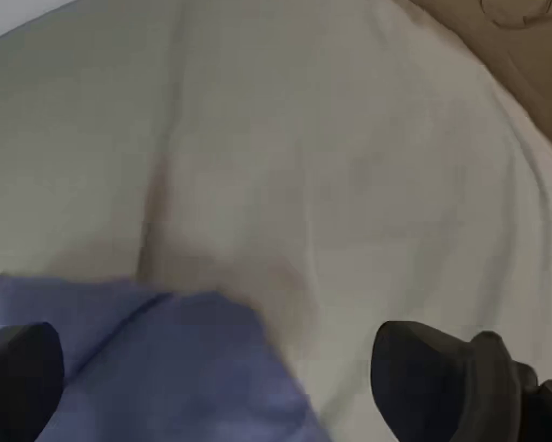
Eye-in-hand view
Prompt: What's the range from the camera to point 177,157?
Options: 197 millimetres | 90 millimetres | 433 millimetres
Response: 197 millimetres

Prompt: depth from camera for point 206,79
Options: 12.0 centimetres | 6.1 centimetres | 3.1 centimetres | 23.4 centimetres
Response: 23.4 centimetres

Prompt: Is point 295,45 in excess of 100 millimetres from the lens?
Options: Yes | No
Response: Yes

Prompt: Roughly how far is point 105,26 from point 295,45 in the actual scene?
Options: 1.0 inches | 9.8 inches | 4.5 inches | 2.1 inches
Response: 9.8 inches

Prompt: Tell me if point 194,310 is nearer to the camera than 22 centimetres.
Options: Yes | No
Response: Yes

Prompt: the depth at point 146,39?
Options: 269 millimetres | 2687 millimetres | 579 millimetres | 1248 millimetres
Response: 269 millimetres

